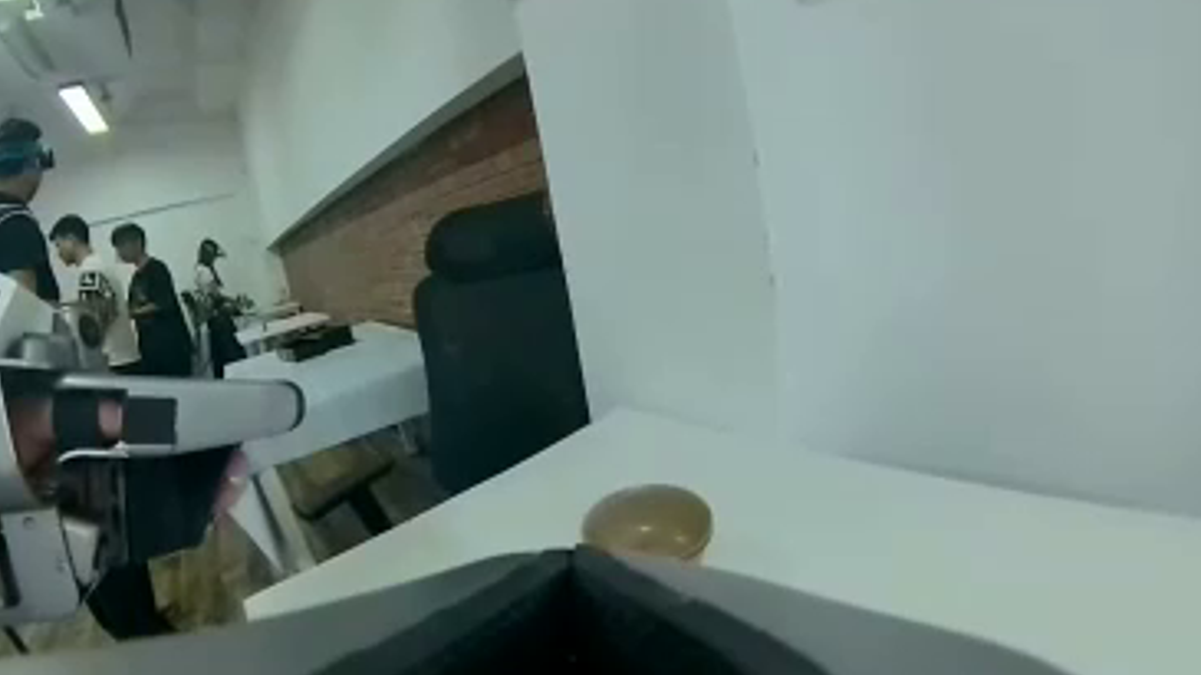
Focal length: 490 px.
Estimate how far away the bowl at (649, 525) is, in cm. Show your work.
Physical span: about 11.9 cm
Opposite edges: (584, 523), (712, 523)
Span in pixels = 712 - 584 = 128 px
Depth = focal length * physical span / span in pixels = 490 * 11.9 / 128 = 45.6 cm
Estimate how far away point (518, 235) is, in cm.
105.9
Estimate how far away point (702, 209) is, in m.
0.600
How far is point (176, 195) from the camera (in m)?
3.861
